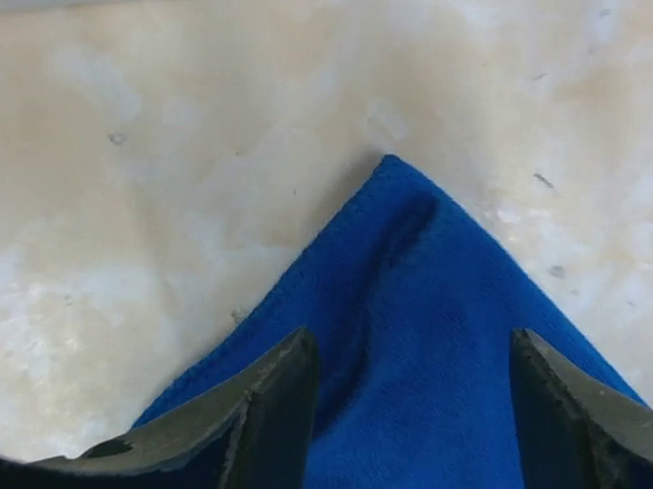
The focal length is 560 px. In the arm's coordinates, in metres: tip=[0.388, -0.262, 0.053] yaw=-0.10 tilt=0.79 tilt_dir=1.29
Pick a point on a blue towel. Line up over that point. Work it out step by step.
Blue towel: pixel (404, 287)
Going straight down, the gripper lands at: (397, 325)
Error right in the image ≈ 0.002 m
Error up in the image ≈ 0.012 m
Image right, in the arm's axes = (cos(yaw), sin(yaw)) = (cos(-0.10), sin(-0.10)) = (0.995, -0.100)
Image up, in the arm's axes = (-sin(yaw), cos(yaw)) = (0.100, 0.995)
Move = error right * image right + error up * image up = 0.002 * (0.995, -0.100) + 0.012 * (0.100, 0.995) = (0.003, 0.012) m
Target = tip + move = (0.388, -0.262) + (0.003, 0.012) = (0.391, -0.250) m
Distance to move = sqrt(0.003^2 + 0.012^2) = 0.012 m
Lined up before the move (within 0.02 m)? 0.012 < 0.02, so yes
